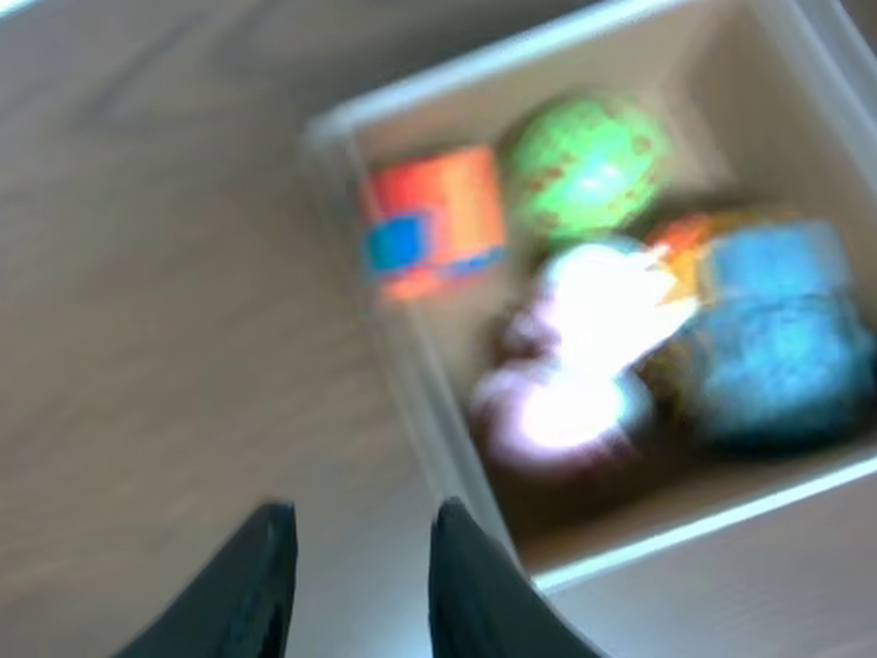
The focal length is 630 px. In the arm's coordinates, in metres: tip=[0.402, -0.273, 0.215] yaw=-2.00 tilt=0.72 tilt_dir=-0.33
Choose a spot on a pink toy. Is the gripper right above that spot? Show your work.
Pink toy: at (576, 351)
Going straight down, the gripper lands at: (386, 494)
Offset right in the picture ≈ 0.085 m
Offset up in the picture ≈ 0.062 m
Picture right, in the arm's axes = (cos(yaw), sin(yaw)) = (cos(-2.00), sin(-2.00)) = (-0.416, -0.909)
Picture up, in the arm's axes = (-sin(yaw), cos(yaw)) = (0.909, -0.416)
Move = offset right * picture right + offset up * picture up = 0.085 * (-0.416, -0.909) + 0.062 * (0.909, -0.416) = (0.021, -0.103) m
Goal = tip + move = (0.402, -0.273) + (0.021, -0.103) = (0.423, -0.376) m
Distance to move = sqrt(0.021^2 + (-0.103)^2) = 0.105 m
Lined up (within 0.02 m)? 0.105 >= 0.02, so no
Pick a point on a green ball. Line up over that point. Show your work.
Green ball: at (589, 164)
Going straight down, the gripper lands at: (386, 494)
Offset right in the picture ≈ 0.091 m
Offset up in the picture ≈ 0.138 m
Picture right, in the arm's axes = (cos(yaw), sin(yaw)) = (cos(-2.00), sin(-2.00)) = (-0.416, -0.909)
Picture up, in the arm's axes = (-sin(yaw), cos(yaw)) = (0.909, -0.416)
Move = offset right * picture right + offset up * picture up = 0.091 * (-0.416, -0.909) + 0.138 * (0.909, -0.416) = (0.088, -0.140) m
Goal = tip + move = (0.402, -0.273) + (0.088, -0.140) = (0.490, -0.413) m
Distance to move = sqrt(0.088^2 + (-0.140)^2) = 0.165 m
Already lined up (within 0.02 m)? 0.165 >= 0.02, so no
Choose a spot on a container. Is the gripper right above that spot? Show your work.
Container: at (635, 531)
Going straight down, the gripper lands at: (386, 494)
Offset right in the picture ≈ 0.093 m
Offset up in the picture ≈ -0.011 m
Picture right, in the arm's axes = (cos(yaw), sin(yaw)) = (cos(-2.00), sin(-2.00)) = (-0.416, -0.909)
Picture up, in the arm's axes = (-sin(yaw), cos(yaw)) = (0.909, -0.416)
Move = offset right * picture right + offset up * picture up = 0.093 * (-0.416, -0.909) + (-0.011) * (0.909, -0.416) = (-0.049, -0.080) m
Goal = tip + move = (0.402, -0.273) + (-0.049, -0.080) = (0.353, -0.353) m
Distance to move = sqrt((-0.049)^2 + (-0.080)^2) = 0.094 m
Lined up (within 0.02 m)? 0.094 >= 0.02, so no
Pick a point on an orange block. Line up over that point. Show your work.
Orange block: at (433, 216)
Going straight down, the gripper lands at: (386, 494)
Offset right in the picture ≈ 0.024 m
Offset up in the picture ≈ 0.121 m
Picture right, in the arm's axes = (cos(yaw), sin(yaw)) = (cos(-2.00), sin(-2.00)) = (-0.416, -0.909)
Picture up, in the arm's axes = (-sin(yaw), cos(yaw)) = (0.909, -0.416)
Move = offset right * picture right + offset up * picture up = 0.024 * (-0.416, -0.909) + 0.121 * (0.909, -0.416) = (0.100, -0.072) m
Goal = tip + move = (0.402, -0.273) + (0.100, -0.072) = (0.502, -0.345) m
Distance to move = sqrt(0.100^2 + (-0.072)^2) = 0.123 m
Already lined up (within 0.02 m)? 0.123 >= 0.02, so no
